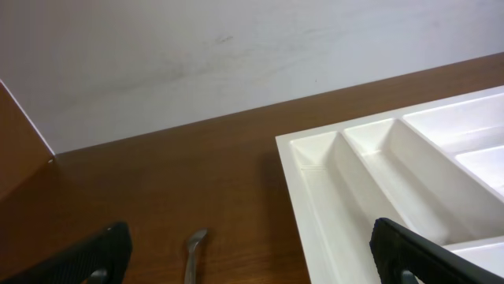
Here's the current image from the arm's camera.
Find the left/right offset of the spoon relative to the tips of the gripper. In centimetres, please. 7.3 left
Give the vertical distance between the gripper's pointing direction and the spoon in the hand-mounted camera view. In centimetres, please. 17.4 down
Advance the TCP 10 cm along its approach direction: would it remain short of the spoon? Yes
